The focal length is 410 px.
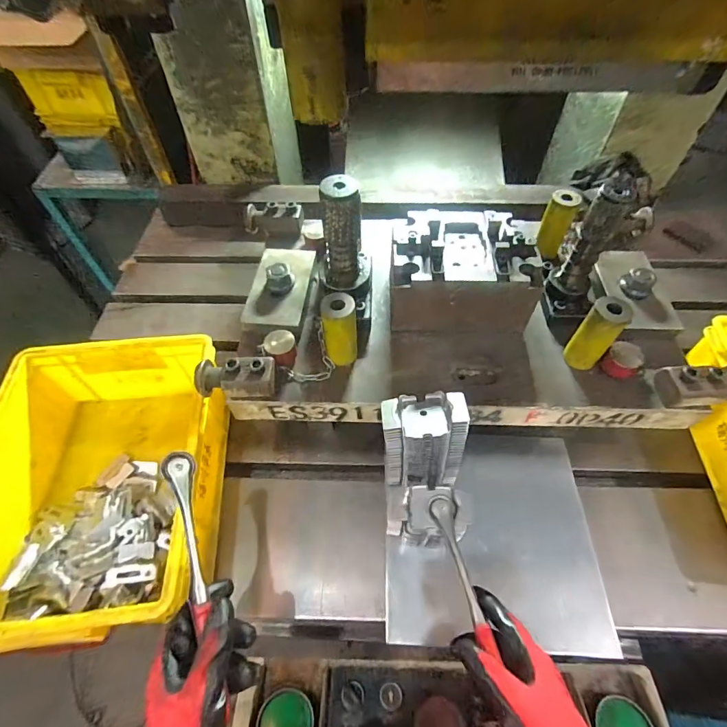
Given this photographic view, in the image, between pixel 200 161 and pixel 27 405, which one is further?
pixel 200 161

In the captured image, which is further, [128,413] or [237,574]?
[128,413]

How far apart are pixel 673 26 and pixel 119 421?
0.748 meters

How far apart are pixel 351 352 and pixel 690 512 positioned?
1.651 feet

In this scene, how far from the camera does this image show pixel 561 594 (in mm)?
489

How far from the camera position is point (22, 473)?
0.530m

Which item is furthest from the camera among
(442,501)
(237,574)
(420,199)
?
(420,199)

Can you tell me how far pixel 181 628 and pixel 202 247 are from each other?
779 millimetres

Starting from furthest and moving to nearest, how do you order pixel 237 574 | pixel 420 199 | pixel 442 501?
pixel 420 199
pixel 237 574
pixel 442 501

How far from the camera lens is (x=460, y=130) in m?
1.157

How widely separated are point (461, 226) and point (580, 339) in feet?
0.689

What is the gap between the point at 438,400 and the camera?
0.459 meters

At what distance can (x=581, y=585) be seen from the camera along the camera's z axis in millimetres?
493

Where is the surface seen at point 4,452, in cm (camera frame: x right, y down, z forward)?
(-44.6, 11.1, 50.8)

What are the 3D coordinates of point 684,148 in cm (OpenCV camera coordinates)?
(64.0, -43.0, 81.6)

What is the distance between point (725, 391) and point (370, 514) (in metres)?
0.455

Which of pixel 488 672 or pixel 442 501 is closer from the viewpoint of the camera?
pixel 488 672

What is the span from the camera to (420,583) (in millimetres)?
505

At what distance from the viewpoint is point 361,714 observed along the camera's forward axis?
52.6 cm

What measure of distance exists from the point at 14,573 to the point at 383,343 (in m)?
0.509

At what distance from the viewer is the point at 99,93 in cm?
110.5

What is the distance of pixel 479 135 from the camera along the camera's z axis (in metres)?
1.166

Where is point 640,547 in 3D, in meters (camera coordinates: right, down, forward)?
(0.370, 0.246, 0.546)
